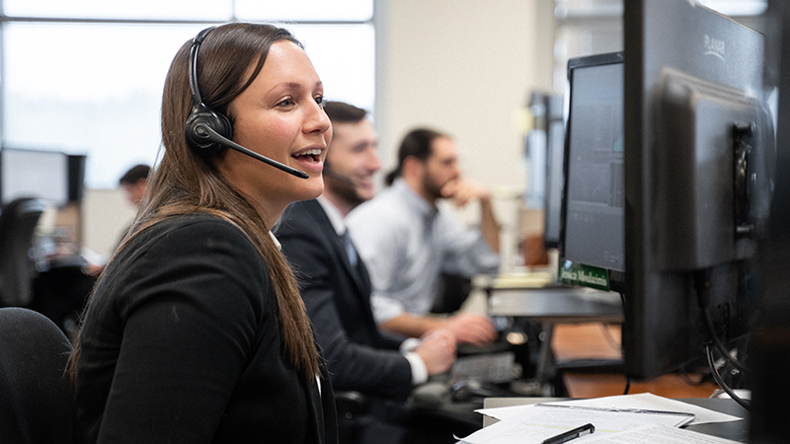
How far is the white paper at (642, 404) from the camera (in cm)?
96.2
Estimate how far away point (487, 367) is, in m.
2.002
